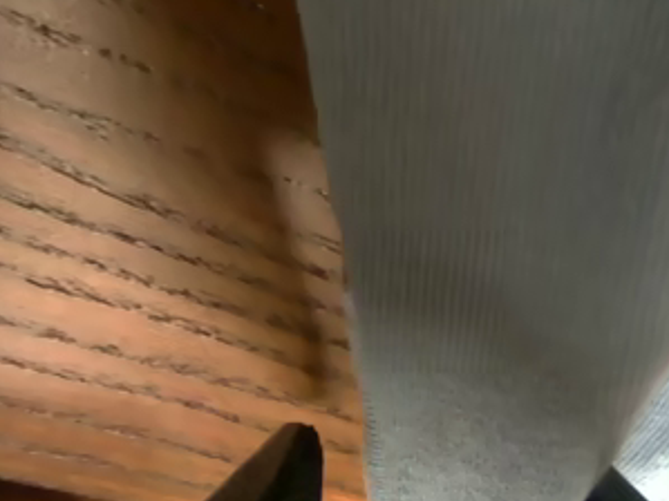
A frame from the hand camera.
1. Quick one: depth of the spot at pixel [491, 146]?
Looks like 7.0 cm.
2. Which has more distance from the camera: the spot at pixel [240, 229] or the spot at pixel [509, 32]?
It would be the spot at pixel [240, 229].
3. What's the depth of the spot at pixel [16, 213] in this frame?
Depth: 8.1 cm.
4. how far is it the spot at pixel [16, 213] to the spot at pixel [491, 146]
5.0 cm or so.
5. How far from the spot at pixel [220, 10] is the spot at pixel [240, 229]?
They're about 2.6 cm apart.
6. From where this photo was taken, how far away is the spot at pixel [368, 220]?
About 7.9 cm.
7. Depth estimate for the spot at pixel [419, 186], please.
7.4 cm from the camera.
